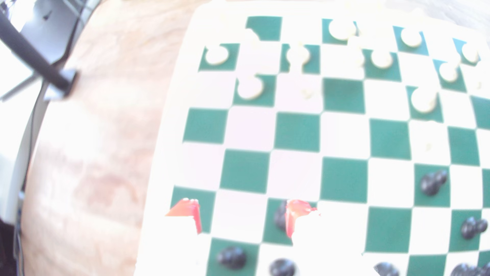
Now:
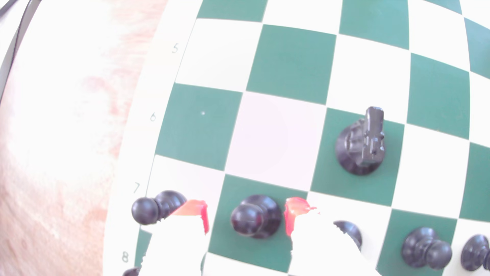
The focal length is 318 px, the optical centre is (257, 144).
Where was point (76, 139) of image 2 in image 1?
[108, 214]
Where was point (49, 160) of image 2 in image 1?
[86, 227]
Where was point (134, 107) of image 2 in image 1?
[150, 195]
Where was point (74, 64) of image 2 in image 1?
[99, 160]
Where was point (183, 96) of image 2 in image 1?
[181, 189]
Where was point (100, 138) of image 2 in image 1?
[128, 214]
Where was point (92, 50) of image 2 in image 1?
[112, 151]
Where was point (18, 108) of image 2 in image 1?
[50, 186]
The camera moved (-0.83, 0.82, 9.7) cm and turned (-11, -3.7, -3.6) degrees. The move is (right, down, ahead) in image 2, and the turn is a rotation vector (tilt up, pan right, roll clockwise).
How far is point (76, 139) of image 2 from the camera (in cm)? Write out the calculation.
Same point in image 1: (108, 214)
Lens distortion: too large to triangulate
Depth by eye ≈ 15.7 cm
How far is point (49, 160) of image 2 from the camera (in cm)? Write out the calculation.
Same point in image 1: (86, 227)
Lens distortion: too large to triangulate
Depth by eye ≈ 15.9 cm
